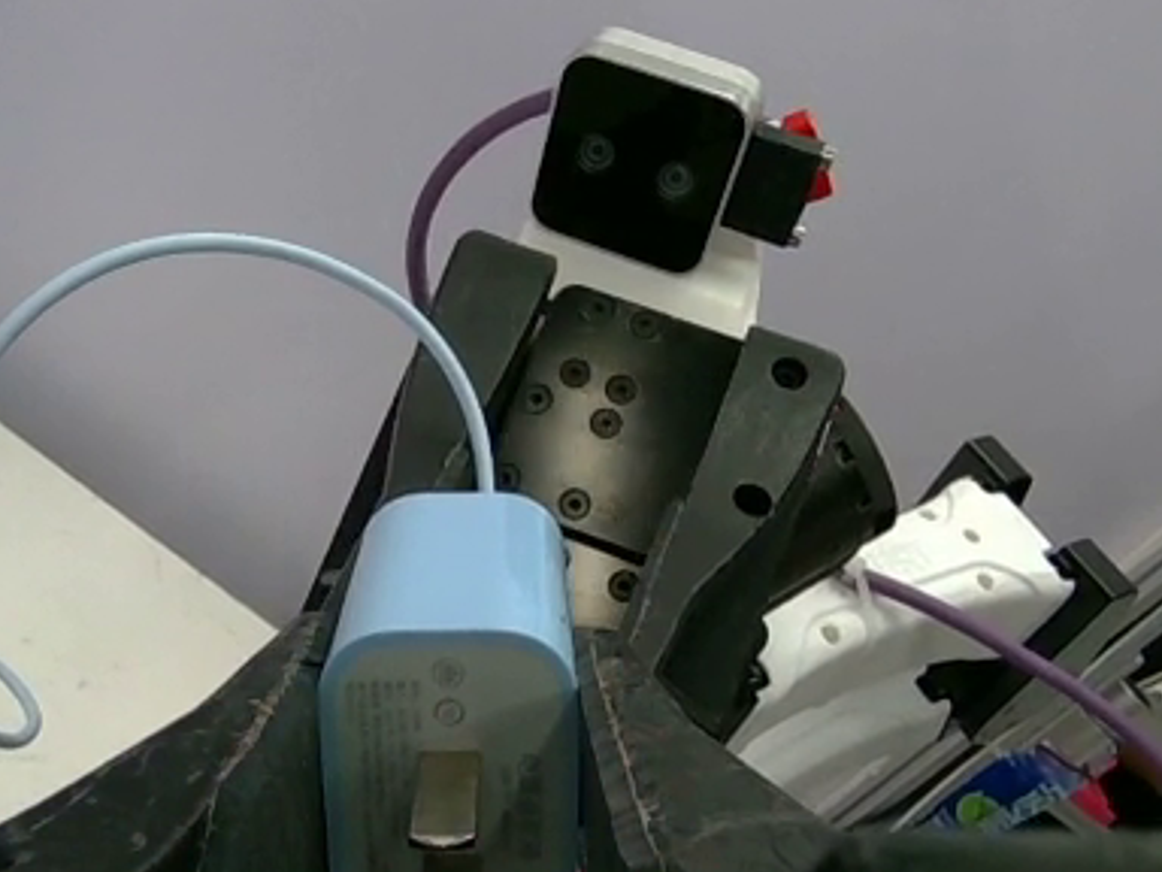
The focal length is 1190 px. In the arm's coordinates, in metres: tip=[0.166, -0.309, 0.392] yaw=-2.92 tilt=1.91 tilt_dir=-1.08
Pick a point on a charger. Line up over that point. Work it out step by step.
Charger: at (449, 688)
Going straight down, the gripper lands at: (461, 650)
Gap right in the picture ≈ -0.008 m
Gap up in the picture ≈ -0.025 m
Picture right, in the arm's axes = (cos(yaw), sin(yaw)) = (cos(-2.92), sin(-2.92)) = (-0.976, -0.220)
Picture up, in the arm's axes = (-sin(yaw), cos(yaw)) = (0.220, -0.976)
Move = gap right * picture right + gap up * picture up = -0.008 * (-0.976, -0.220) + (-0.025) * (0.220, -0.976) = (0.002, 0.026) m
New position = tip + move = (0.166, -0.309) + (0.002, 0.026) = (0.168, -0.283) m
Distance to move = sqrt(0.002^2 + 0.026^2) = 0.026 m
Lined up before the move (within 0.02 m)? 0.026 >= 0.02, so no
